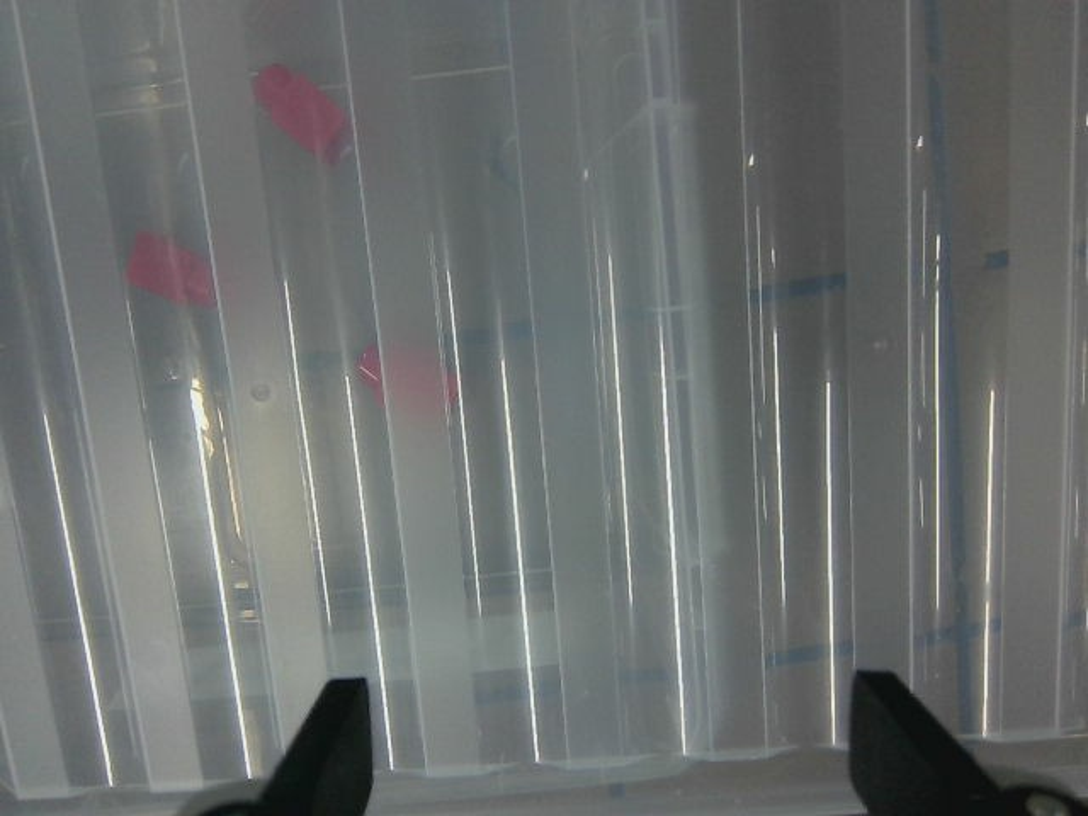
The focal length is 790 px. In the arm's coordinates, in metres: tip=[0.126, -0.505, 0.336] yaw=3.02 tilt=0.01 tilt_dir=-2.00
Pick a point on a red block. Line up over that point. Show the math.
Red block: at (293, 101)
Spot straight below the gripper: (566, 444)
Gap right in the picture: about -0.154 m
Gap up in the picture: about 0.208 m
Picture right, in the arm's axes = (cos(yaw), sin(yaw)) = (cos(3.02), sin(3.02)) = (-0.993, 0.121)
Picture up, in the arm's axes = (-sin(yaw), cos(yaw)) = (-0.121, -0.993)
Move = gap right * picture right + gap up * picture up = -0.154 * (-0.993, 0.121) + 0.208 * (-0.121, -0.993) = (0.128, -0.225) m
Target = tip + move = (0.126, -0.505) + (0.128, -0.225) = (0.254, -0.730) m
Length of the move = sqrt(0.128^2 + (-0.225)^2) = 0.259 m
Lined up already (within 0.02 m)? 0.259 >= 0.02, so no
